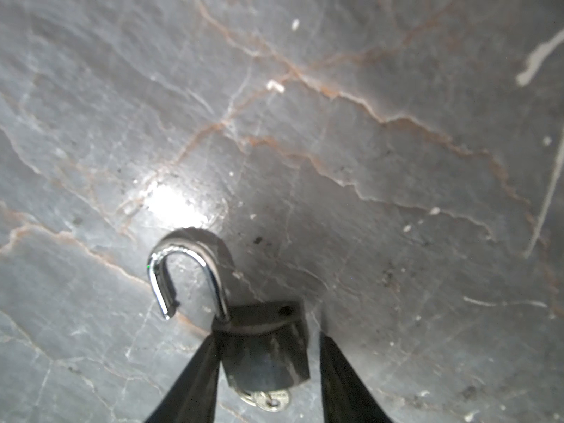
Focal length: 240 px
Compute the norm of the vector from the dark padlock at (262, 348) to the point at (279, 367).

About 9 mm apart.

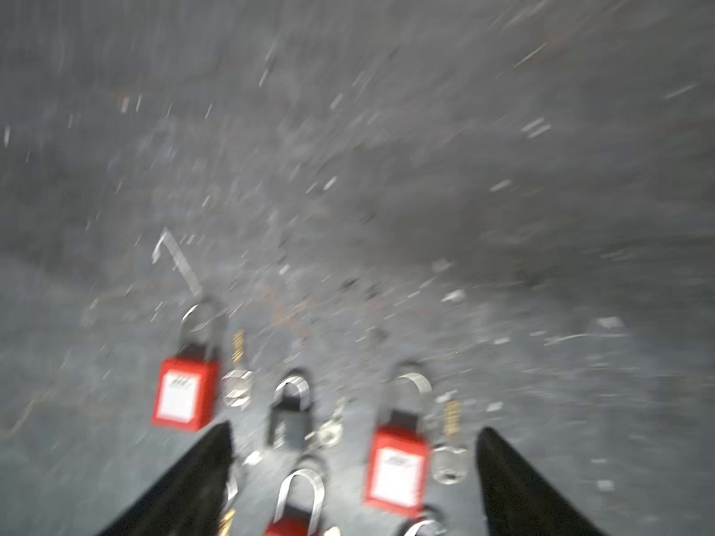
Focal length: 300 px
Compute the norm of the vector from the point at (488, 79) to the black padlock at (288, 416).

About 304 mm apart.

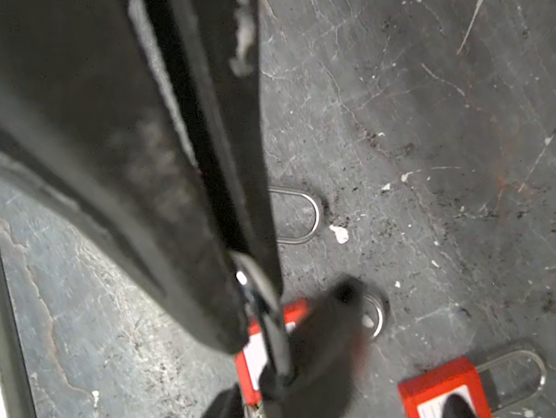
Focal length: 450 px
Compute the norm of the vector from the point at (414, 297) to the point at (45, 307).

About 214 mm apart.

